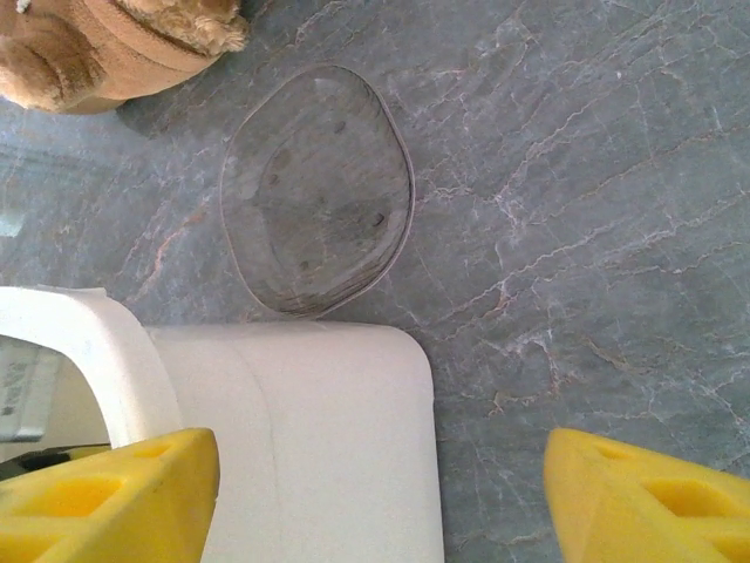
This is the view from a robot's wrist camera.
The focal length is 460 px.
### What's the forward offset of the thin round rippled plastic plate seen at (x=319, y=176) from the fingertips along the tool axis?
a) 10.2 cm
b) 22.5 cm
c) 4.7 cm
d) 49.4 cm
b

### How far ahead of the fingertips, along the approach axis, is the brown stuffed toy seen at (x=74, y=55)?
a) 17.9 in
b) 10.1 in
b

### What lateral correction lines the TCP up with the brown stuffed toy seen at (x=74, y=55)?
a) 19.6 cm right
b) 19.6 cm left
b

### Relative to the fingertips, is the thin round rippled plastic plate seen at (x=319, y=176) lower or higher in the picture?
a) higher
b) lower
a

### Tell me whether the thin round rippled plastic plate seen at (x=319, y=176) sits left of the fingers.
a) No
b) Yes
b

